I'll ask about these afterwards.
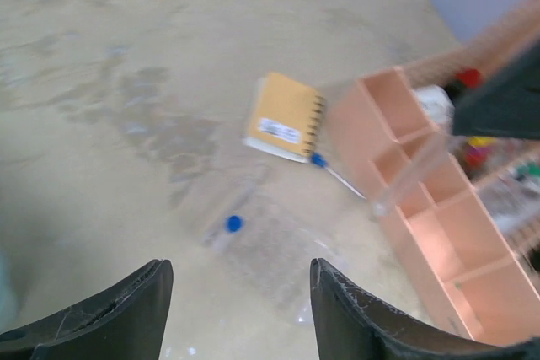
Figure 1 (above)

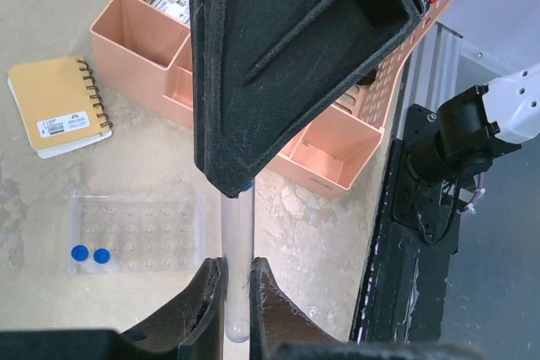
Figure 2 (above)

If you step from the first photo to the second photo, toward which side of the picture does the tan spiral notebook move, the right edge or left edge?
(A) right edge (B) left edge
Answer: B
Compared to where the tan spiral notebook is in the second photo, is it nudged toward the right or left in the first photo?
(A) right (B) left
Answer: A
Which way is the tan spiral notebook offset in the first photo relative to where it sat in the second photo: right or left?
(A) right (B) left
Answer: A
